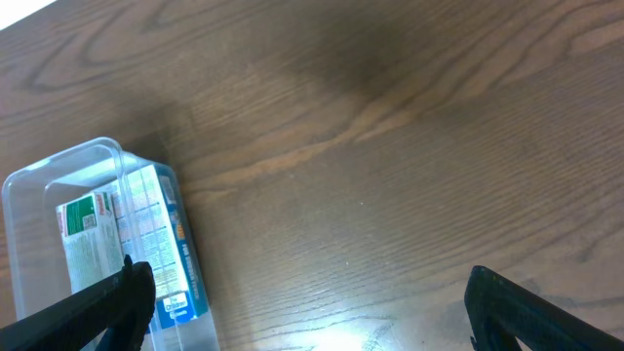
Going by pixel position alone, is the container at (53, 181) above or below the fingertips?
The container at (53, 181) appears above the fingertips in the camera image.
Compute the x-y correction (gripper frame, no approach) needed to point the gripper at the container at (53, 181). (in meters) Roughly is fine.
You'd move 0.26 m to the left and 0.07 m down.
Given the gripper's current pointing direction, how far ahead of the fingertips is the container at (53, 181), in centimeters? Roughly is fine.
About 21 cm, forward only.
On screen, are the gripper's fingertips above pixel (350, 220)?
No.
